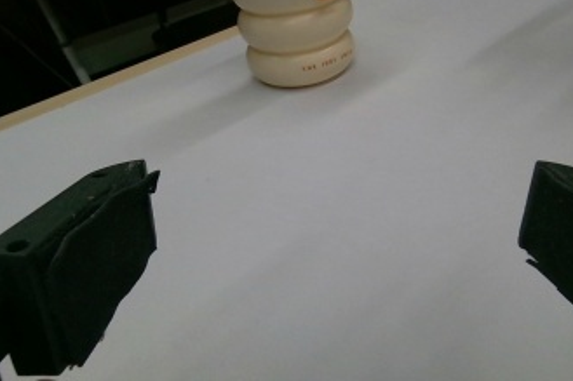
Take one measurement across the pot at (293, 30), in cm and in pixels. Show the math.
Physical size: about 9.3 cm
Edge pixels: (239, 26), (349, 26)
Size in pixels = 349 - 239 = 110 px
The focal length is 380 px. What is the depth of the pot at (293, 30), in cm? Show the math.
Distance = focal length * physical size / size in pixels = 380 * 9.3 / 110 = 32.1 cm
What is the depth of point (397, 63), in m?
0.359
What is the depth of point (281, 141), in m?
0.283
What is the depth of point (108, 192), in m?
0.076
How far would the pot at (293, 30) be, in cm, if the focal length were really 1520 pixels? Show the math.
Distance = focal length * physical size / size in pixels = 1520 * 9.3 / 110 = 128.5 cm
